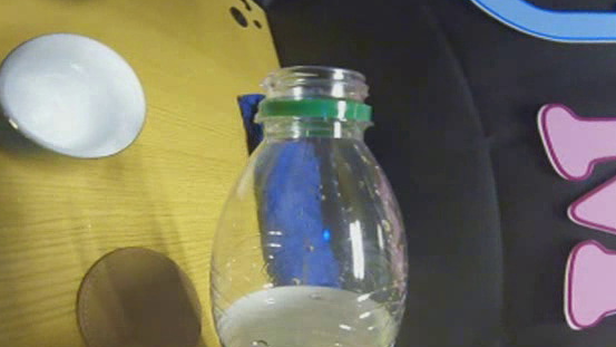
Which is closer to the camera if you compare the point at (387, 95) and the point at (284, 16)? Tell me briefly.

The point at (387, 95), I think.

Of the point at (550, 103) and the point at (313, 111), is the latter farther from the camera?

no

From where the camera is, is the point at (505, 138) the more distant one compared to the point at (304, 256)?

yes

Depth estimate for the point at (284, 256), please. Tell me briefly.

The camera is 9.0 cm from the point at (284, 256).

